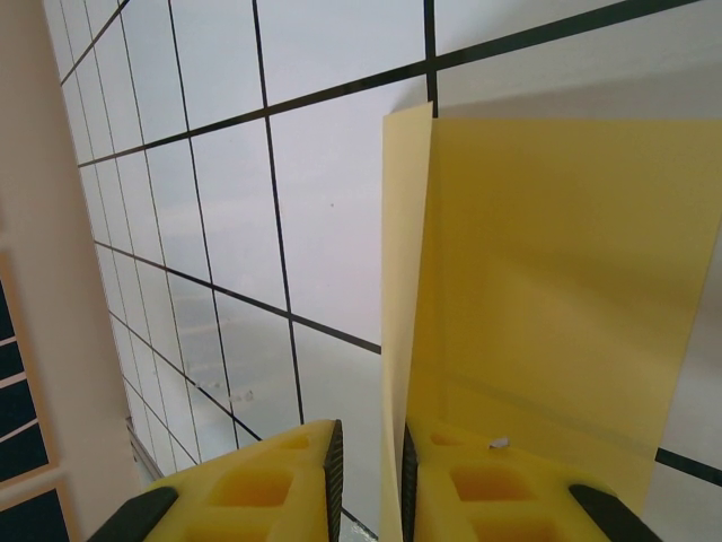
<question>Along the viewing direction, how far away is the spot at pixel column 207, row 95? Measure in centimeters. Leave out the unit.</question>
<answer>24.9</answer>
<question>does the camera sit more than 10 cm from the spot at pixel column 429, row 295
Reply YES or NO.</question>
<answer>YES</answer>
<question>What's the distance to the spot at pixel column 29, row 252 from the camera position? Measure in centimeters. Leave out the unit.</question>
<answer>59.4</answer>
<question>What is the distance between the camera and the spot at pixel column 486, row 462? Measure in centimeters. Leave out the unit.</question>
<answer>7.0</answer>
